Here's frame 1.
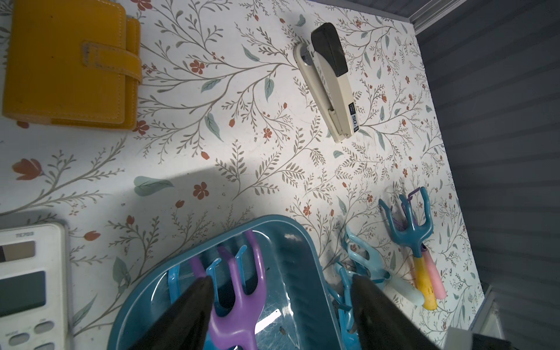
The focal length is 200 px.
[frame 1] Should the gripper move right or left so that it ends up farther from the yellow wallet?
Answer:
right
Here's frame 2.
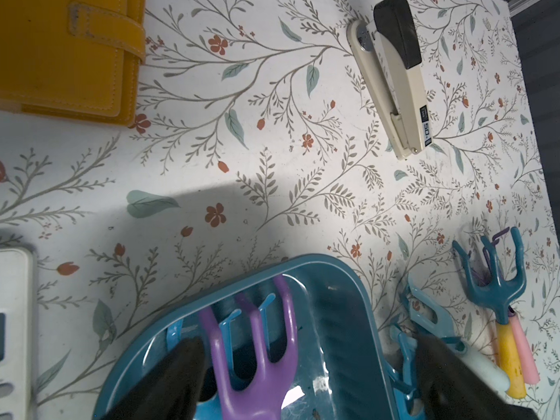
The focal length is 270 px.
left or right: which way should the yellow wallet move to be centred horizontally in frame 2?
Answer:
right
